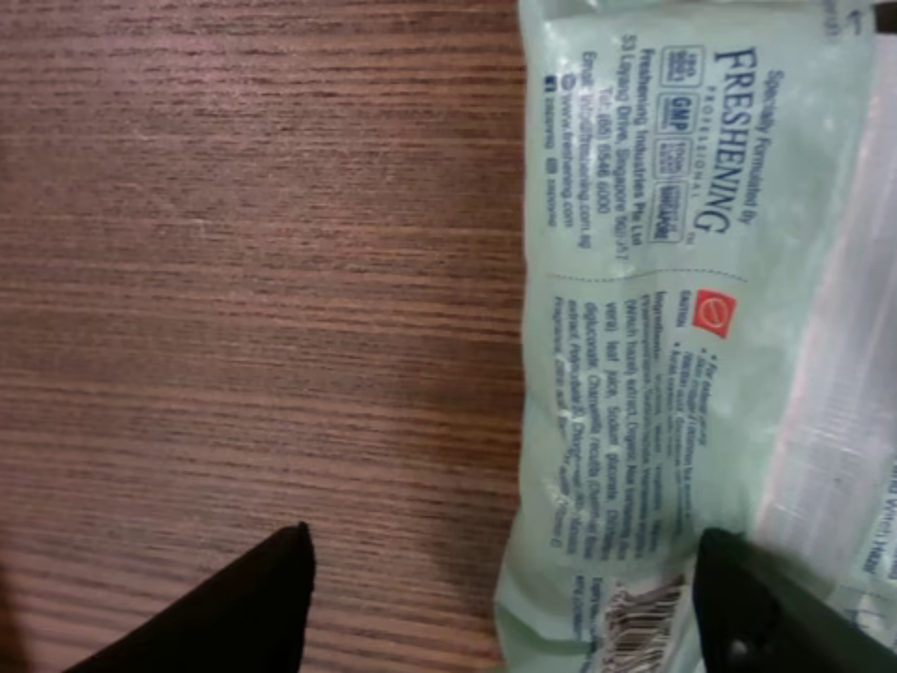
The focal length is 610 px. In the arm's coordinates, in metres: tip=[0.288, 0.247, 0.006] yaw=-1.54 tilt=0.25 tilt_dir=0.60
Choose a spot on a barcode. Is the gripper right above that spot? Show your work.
Barcode: at (641, 614)
Spot straight below the gripper: (518, 496)
Gap right in the image ≈ 0.023 m
Gap up in the image ≈ -0.011 m
Image right, in the arm's axes = (cos(yaw), sin(yaw)) = (cos(-1.54), sin(-1.54)) = (0.031, -1.000)
Image up, in the arm's axes = (-sin(yaw), cos(yaw)) = (1.000, 0.031)
Move = gap right * image right + gap up * image up = 0.023 * (0.031, -1.000) + (-0.011) * (1.000, 0.031) = (-0.010, -0.023) m
New position = tip + move = (0.288, 0.247) + (-0.010, -0.023) = (0.278, 0.224) m
Length of the move = sqrt((-0.010)^2 + (-0.023)^2) = 0.025 m
Lined up (within 0.02 m)? 0.025 >= 0.02, so no
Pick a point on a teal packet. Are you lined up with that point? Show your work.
Teal packet: at (815, 315)
Spot straight below the gripper: (518, 496)
Gap right in the image ≈ 0.039 m
Gap up in the image ≈ 0.041 m
Image right, in the arm's axes = (cos(yaw), sin(yaw)) = (cos(-1.54), sin(-1.54)) = (0.031, -1.000)
Image up, in the arm's axes = (-sin(yaw), cos(yaw)) = (1.000, 0.031)
Move = gap right * image right + gap up * image up = 0.039 * (0.031, -1.000) + 0.041 * (1.000, 0.031) = (0.042, -0.038) m
New position = tip + move = (0.288, 0.247) + (0.042, -0.038) = (0.330, 0.209) m
Length of the move = sqrt(0.042^2 + (-0.038)^2) = 0.057 m
Lined up (within 0.02 m)? 0.057 >= 0.02, so no
